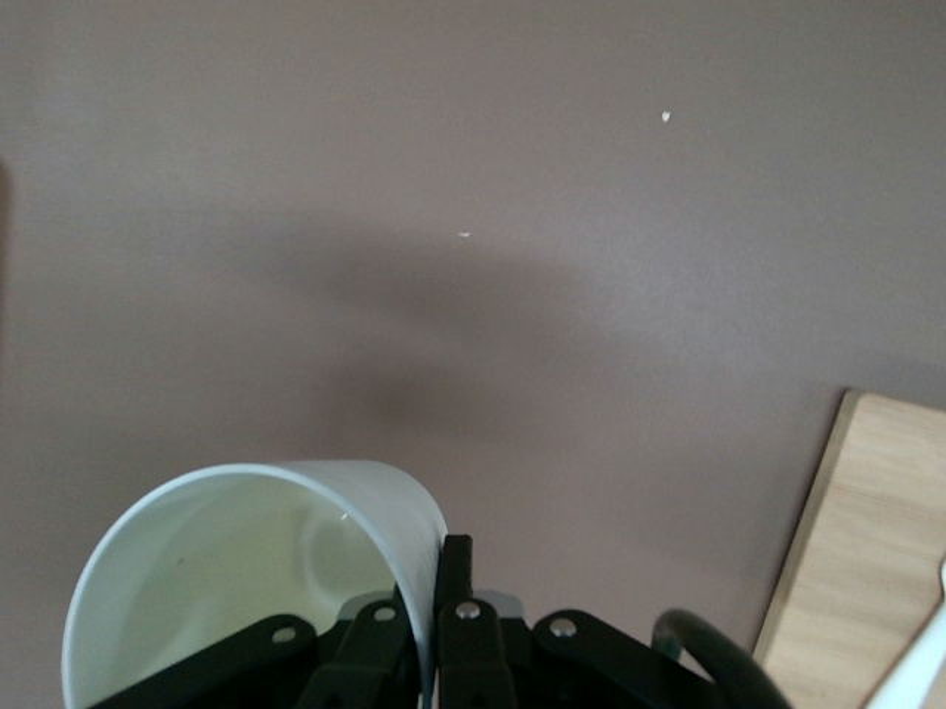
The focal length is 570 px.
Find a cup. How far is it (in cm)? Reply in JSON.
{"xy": [234, 545], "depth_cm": 18.1}
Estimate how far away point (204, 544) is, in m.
0.170
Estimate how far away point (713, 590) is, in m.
0.336
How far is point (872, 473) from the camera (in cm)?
30.6
